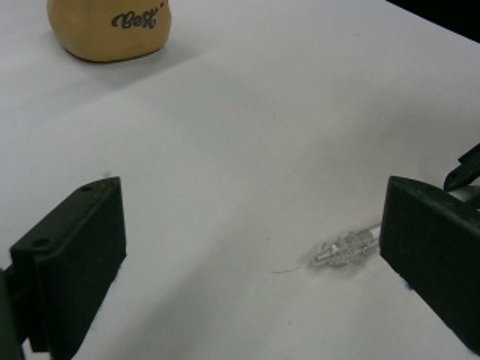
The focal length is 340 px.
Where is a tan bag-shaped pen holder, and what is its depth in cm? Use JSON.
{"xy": [109, 18], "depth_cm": 21.2}
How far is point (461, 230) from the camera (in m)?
0.072
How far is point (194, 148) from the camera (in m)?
0.200
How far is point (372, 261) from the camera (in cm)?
17.3
